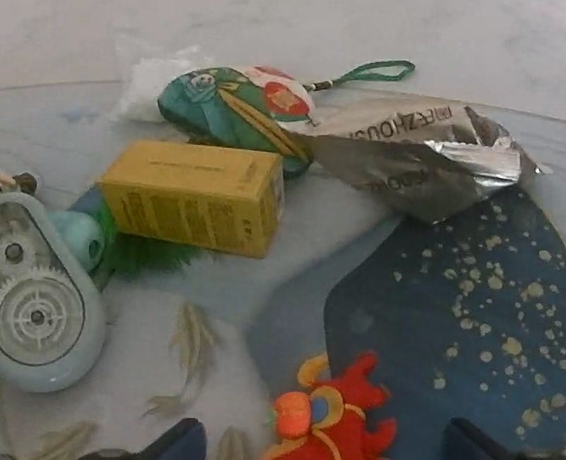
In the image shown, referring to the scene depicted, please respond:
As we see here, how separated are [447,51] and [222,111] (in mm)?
173

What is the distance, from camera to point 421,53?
320mm

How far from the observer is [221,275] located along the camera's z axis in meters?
0.210

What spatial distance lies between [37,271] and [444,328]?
15.3 cm

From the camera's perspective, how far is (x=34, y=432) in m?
0.170

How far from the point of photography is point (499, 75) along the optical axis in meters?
0.297

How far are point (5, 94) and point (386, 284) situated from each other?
334 mm

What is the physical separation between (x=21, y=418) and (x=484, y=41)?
346 mm

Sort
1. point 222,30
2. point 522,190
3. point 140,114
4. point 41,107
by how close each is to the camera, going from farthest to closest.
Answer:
1. point 222,30
2. point 41,107
3. point 140,114
4. point 522,190

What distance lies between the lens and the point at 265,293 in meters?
0.201

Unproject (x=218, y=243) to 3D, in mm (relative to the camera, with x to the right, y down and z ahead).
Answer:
(-26, 5, 212)

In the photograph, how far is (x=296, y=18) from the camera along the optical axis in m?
0.371

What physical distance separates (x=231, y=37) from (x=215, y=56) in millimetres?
29

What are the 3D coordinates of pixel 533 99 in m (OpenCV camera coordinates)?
(0.143, -0.080, 0.277)

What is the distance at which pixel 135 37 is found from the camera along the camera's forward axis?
390mm

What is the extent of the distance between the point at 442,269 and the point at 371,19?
0.769 feet

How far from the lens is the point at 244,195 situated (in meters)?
0.194

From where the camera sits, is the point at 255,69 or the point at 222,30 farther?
the point at 222,30

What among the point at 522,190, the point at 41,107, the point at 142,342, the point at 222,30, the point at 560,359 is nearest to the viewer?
the point at 560,359

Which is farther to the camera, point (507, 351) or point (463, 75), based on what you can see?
point (463, 75)

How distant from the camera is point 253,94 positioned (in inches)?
9.05

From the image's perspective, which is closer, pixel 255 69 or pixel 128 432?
pixel 128 432

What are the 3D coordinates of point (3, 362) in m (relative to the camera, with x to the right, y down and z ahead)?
(-0.101, 0.044, 0.165)
